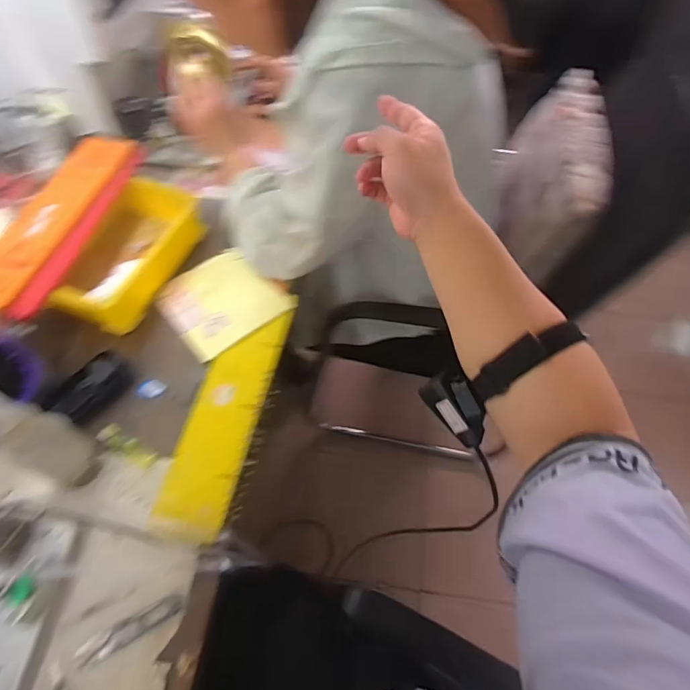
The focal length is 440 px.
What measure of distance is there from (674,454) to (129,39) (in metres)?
1.920

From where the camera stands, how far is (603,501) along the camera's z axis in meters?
0.271

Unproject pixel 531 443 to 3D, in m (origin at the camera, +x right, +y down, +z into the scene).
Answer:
(0.151, 0.080, 0.363)

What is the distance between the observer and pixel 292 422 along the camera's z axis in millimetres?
1211

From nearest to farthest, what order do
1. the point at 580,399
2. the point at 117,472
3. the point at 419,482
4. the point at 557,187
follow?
the point at 580,399 < the point at 117,472 < the point at 557,187 < the point at 419,482

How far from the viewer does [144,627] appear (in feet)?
1.501

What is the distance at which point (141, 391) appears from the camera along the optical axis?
1.931 ft

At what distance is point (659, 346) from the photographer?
63.25 inches

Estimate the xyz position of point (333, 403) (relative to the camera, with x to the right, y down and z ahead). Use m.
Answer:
(-0.034, 0.161, 1.223)

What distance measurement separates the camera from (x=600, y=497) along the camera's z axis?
273 mm

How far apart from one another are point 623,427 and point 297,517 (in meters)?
0.967

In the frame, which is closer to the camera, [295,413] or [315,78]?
[315,78]

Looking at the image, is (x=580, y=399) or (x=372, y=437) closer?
(x=580, y=399)

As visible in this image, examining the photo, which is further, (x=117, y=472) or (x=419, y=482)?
(x=419, y=482)

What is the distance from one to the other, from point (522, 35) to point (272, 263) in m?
1.505

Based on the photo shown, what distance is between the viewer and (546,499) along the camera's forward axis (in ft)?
0.992

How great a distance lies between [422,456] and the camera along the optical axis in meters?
1.163

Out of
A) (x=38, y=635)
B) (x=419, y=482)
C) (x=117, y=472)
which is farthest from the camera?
(x=419, y=482)

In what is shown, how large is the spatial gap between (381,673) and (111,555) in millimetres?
339

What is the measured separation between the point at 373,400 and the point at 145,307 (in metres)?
0.699

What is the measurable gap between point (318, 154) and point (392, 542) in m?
0.907

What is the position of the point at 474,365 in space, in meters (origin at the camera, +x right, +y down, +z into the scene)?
(0.112, 0.018, 0.387)

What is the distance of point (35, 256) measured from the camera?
0.596 meters
